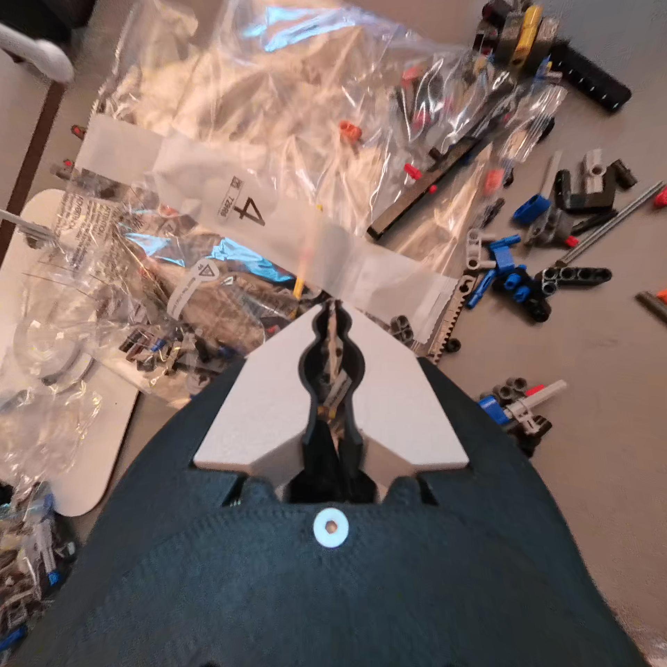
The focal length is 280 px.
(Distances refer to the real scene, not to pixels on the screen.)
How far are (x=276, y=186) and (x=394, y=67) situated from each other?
0.383ft

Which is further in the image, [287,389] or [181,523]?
[287,389]

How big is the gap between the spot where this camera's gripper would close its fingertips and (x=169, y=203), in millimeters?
109

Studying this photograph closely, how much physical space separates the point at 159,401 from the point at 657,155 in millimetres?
331

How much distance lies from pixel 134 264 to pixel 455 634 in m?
0.191

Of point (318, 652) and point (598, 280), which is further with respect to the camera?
point (598, 280)

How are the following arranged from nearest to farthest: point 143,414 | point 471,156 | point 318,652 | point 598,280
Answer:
point 318,652
point 598,280
point 471,156
point 143,414

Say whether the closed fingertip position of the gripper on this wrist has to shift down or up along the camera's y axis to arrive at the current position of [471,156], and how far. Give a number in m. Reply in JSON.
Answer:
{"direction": "up", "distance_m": 0.091}

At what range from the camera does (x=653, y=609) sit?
130mm

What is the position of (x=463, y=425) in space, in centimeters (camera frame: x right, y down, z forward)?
(3.4, 2.4, 7.2)

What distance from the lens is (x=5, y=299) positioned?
232mm

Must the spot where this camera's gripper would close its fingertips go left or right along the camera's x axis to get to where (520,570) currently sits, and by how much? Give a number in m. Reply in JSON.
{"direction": "right", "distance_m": 0.029}

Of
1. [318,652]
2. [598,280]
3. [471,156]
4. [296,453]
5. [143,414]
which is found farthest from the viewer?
[143,414]

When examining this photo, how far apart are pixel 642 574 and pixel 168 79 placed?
1.350ft

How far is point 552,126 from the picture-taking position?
157 millimetres

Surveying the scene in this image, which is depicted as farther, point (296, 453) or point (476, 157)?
point (476, 157)

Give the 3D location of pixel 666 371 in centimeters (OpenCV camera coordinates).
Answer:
(16.5, 1.9, 13.9)

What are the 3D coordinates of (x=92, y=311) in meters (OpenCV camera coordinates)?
(-0.140, -0.013, 0.163)

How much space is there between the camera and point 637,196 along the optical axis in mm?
150

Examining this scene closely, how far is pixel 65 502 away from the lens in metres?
0.198

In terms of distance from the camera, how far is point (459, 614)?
0.131 ft

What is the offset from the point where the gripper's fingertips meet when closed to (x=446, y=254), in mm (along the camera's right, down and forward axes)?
(67, -31, 13)

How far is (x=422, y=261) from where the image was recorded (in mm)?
166

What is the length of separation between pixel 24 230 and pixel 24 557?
21.6 cm

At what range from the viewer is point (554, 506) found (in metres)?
0.056

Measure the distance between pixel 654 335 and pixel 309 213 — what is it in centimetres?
19.3

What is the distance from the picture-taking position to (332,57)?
197mm
